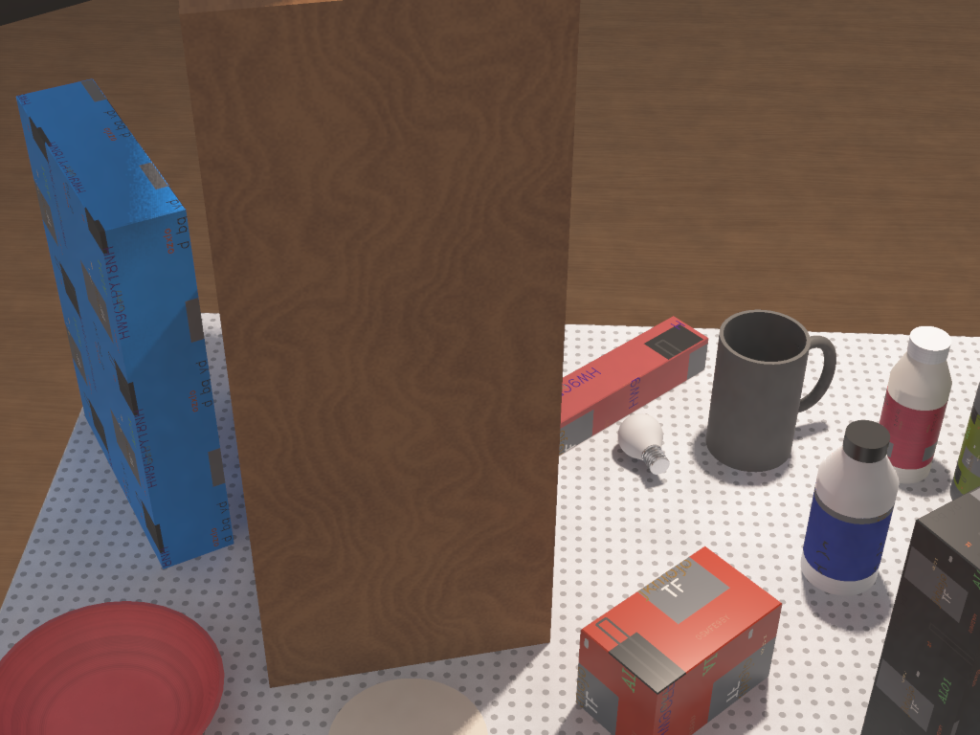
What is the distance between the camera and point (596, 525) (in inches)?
43.96

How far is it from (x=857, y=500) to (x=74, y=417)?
1.445 meters

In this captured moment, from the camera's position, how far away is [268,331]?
0.813 meters

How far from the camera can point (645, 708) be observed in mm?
917

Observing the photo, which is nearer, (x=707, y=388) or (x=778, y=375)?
(x=778, y=375)

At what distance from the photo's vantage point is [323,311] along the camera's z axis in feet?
2.667

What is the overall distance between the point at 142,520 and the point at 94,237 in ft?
0.871

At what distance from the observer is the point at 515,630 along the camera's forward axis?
101.0 cm

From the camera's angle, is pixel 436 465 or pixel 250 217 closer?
pixel 250 217

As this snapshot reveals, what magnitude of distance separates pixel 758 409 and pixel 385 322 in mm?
402

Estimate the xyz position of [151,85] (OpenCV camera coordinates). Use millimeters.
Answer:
(-681, -567, 2973)

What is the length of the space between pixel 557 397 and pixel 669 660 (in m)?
0.182

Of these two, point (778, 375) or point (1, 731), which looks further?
point (778, 375)

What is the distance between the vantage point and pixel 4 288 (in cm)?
242.1

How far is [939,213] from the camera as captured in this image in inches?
102.94

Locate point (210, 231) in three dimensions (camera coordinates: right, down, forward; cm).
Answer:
(-14.5, -7.1, 76.6)

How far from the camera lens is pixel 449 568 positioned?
0.959m
